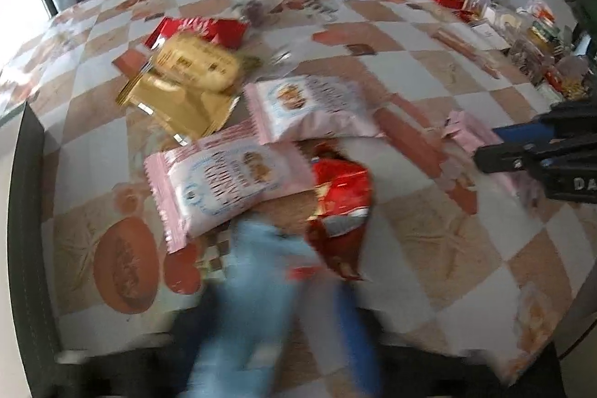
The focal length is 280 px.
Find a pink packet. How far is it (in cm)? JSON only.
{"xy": [212, 179], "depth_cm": 12.7}
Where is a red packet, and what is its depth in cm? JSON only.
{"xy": [336, 227], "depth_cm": 10.5}
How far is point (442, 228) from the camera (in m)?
0.138
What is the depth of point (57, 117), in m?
0.183
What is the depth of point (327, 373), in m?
0.107
